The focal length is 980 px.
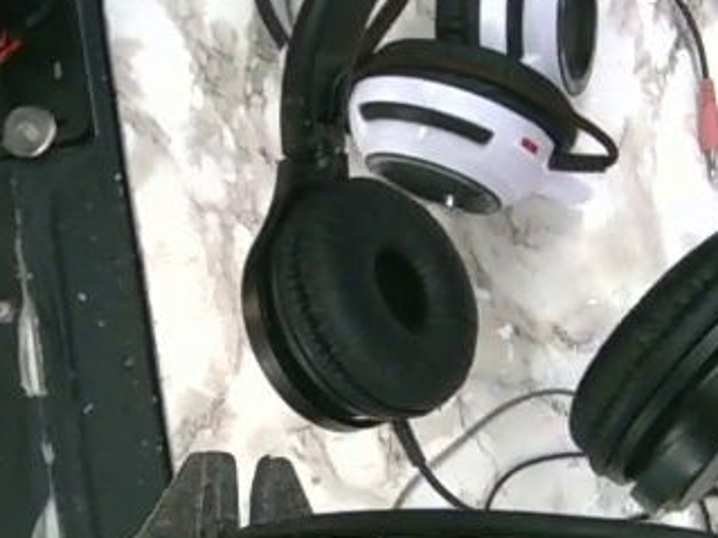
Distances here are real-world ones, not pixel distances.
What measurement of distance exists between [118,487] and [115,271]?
115 millimetres

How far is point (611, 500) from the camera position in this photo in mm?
465

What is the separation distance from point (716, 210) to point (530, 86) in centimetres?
13.6

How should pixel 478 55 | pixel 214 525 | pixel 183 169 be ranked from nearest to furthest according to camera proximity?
1. pixel 214 525
2. pixel 478 55
3. pixel 183 169

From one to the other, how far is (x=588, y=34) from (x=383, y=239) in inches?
9.59

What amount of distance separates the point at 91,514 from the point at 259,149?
211 millimetres

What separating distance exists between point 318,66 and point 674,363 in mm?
132

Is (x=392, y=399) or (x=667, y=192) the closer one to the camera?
(x=392, y=399)

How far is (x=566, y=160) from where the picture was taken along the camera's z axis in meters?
0.436

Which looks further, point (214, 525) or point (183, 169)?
point (183, 169)

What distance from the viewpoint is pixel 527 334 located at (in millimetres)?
488

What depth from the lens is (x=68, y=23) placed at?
55.0 centimetres

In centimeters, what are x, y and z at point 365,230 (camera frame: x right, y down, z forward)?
(0.1, -1.0, 26.9)

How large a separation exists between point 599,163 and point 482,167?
50 millimetres

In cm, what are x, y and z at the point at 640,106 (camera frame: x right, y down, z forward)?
(14.0, -8.0, 51.0)

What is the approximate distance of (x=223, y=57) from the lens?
54.1cm

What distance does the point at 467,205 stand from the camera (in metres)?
0.470

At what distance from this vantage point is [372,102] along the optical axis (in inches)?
17.15

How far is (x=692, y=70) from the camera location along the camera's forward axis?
51.2cm

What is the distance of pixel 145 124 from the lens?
536 millimetres

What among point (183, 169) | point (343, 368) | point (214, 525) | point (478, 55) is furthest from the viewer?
point (183, 169)

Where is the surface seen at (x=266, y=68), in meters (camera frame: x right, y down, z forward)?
(-0.051, -0.108, 0.537)

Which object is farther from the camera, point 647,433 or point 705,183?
point 705,183
